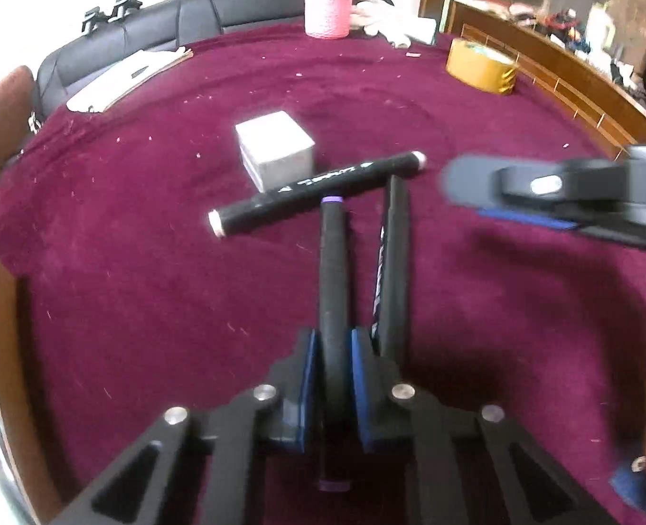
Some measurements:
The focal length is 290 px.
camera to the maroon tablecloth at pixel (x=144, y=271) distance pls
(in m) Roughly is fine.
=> 0.15 m from the camera.
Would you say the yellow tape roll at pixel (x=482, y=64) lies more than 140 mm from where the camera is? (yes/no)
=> Yes.
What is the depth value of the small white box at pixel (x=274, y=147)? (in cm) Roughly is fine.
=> I'd estimate 16 cm.
